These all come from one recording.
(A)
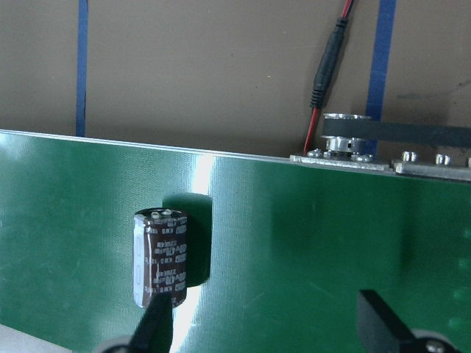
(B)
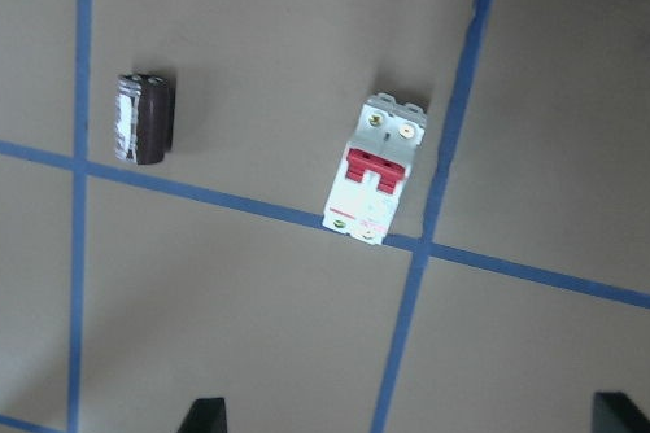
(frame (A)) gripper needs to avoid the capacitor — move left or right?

Right.

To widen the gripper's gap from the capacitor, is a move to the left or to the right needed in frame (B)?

Right.

